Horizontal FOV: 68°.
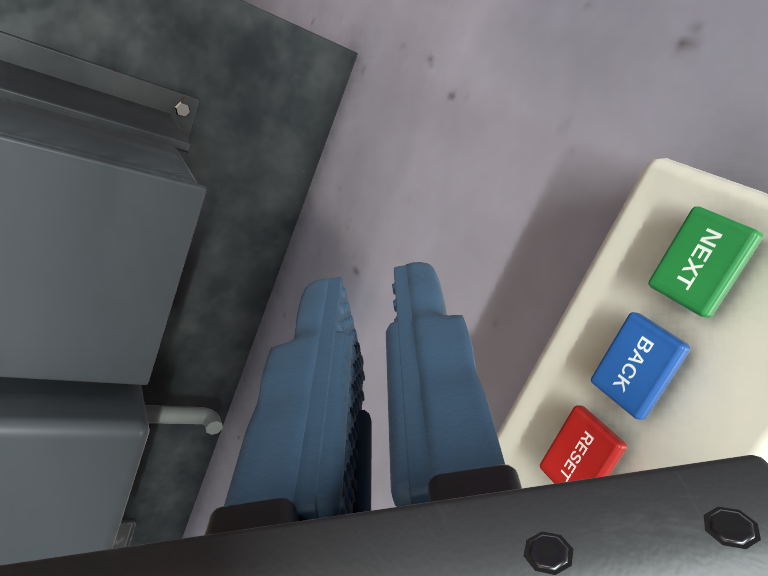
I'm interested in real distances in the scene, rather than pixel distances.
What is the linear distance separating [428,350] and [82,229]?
0.29 meters

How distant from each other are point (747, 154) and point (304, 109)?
40.6 centimetres

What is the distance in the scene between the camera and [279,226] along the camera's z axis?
60.2cm

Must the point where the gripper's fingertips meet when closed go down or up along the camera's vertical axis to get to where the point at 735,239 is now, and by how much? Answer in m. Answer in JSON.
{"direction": "up", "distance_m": 0.024}

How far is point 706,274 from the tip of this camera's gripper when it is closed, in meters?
0.12

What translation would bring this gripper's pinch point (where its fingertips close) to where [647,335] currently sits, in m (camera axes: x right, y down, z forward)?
(0.101, 0.010, 0.061)

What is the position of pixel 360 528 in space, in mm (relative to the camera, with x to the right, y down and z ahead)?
(-3, 27, 64)

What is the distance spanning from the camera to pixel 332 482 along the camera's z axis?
8.6 centimetres

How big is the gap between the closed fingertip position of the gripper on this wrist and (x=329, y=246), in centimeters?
39.5

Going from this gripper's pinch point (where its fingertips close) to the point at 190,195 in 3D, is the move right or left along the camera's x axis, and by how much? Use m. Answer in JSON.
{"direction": "left", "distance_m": 0.118}

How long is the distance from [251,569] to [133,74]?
504 mm

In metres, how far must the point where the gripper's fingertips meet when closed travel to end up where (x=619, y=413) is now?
0.13

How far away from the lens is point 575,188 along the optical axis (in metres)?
0.32

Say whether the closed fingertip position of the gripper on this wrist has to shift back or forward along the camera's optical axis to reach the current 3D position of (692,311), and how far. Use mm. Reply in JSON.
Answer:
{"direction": "forward", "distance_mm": 50}

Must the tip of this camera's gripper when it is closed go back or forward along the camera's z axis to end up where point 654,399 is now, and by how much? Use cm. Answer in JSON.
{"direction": "forward", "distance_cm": 5.7}

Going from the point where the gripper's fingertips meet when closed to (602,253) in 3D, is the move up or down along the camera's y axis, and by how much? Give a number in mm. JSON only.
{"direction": "up", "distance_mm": 23}

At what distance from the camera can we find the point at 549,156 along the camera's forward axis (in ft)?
1.10

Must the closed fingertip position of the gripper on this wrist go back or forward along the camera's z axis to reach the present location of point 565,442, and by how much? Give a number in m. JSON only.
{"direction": "forward", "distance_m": 0.083}

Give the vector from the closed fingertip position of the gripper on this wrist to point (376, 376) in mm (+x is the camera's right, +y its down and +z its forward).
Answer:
(-4, 61, 292)

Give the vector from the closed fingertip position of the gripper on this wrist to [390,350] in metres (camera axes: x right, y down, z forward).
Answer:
(0.003, 0.005, -0.040)
